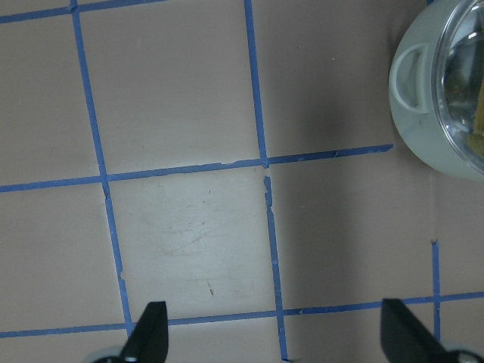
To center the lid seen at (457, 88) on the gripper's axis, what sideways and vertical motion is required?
Move 25.5 cm to the right and 14.3 cm up.
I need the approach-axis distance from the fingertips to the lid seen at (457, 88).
About 30.1 cm along the axis.
